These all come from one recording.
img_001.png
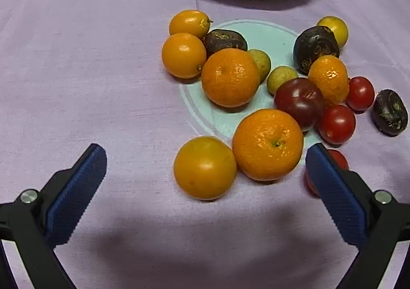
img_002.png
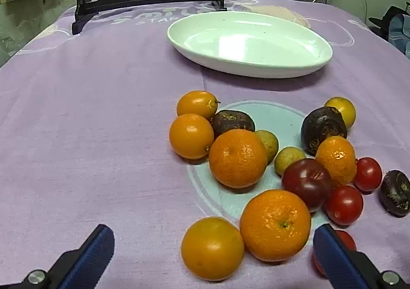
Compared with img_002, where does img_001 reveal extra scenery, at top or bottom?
bottom
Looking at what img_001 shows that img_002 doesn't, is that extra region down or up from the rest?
down
